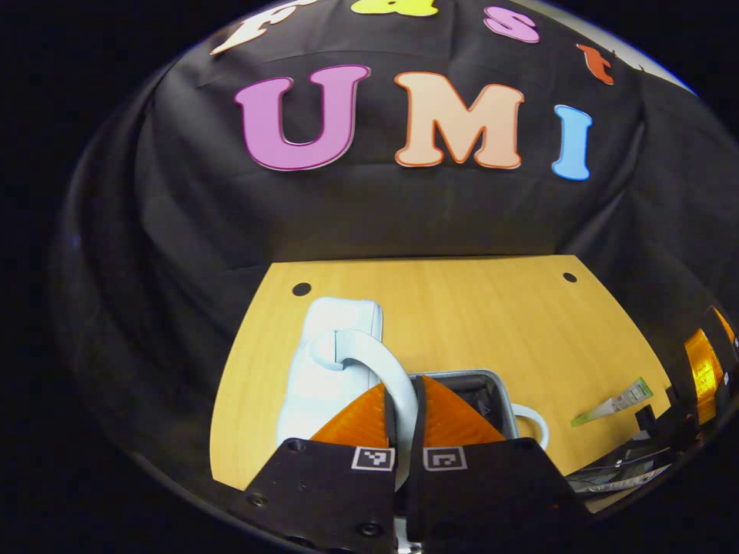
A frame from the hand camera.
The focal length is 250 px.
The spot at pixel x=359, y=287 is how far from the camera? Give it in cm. It's about 63.8 cm away.
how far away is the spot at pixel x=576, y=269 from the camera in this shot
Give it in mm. It's 643 mm away.
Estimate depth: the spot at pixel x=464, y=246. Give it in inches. The camera is 26.9 in from the spot at pixel x=464, y=246.
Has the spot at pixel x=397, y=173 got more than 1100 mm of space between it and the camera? no
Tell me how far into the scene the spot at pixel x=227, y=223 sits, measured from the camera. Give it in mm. Around 606 mm.
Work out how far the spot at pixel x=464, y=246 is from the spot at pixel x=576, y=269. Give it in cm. ~45.4 cm
